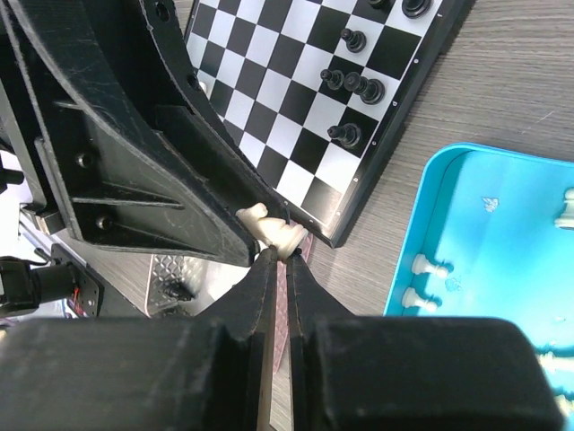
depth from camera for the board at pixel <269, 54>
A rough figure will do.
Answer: Roughly 33 cm.
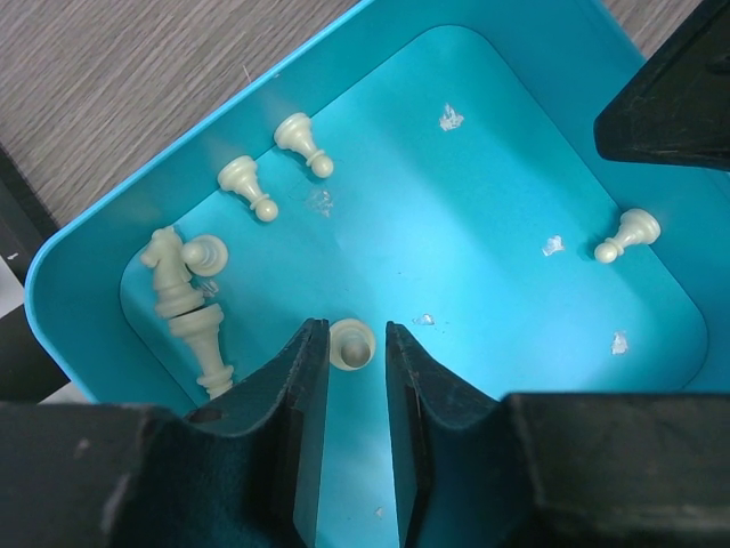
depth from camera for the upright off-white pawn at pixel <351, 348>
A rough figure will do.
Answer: Roughly 17 cm.
